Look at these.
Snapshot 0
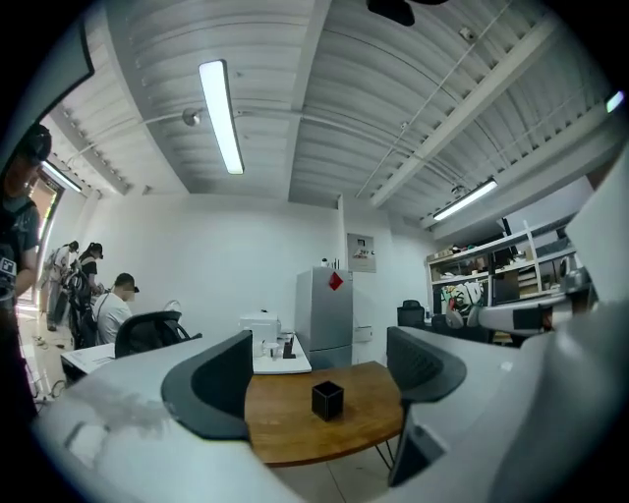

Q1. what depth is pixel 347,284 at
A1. 5.3 feet

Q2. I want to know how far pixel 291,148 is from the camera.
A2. 4.6 feet

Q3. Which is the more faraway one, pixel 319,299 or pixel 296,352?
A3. Pixel 319,299

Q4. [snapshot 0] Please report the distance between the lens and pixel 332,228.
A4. 7.8 feet

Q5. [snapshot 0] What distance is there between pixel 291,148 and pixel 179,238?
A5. 6.6 feet

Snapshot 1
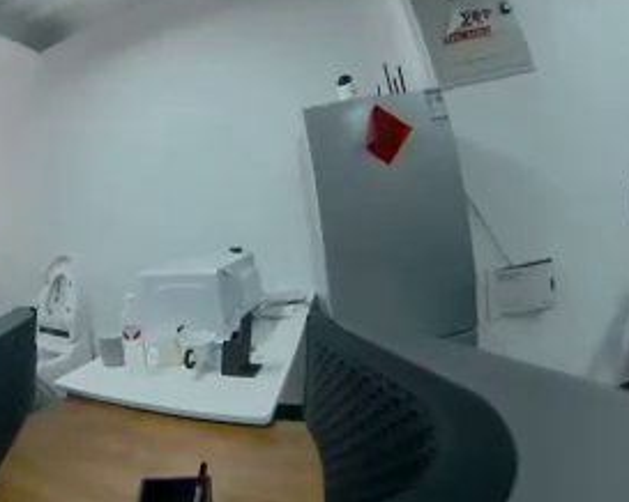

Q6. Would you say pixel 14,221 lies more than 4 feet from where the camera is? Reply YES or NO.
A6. YES

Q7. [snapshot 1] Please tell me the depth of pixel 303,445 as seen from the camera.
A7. 2.2 feet

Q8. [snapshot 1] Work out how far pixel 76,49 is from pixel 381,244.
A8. 8.0 feet

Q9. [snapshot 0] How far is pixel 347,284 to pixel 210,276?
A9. 5.8 feet

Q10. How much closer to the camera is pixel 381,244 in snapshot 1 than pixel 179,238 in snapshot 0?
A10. 1.7 feet

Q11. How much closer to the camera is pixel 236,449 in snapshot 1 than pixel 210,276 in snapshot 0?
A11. 3.6 feet

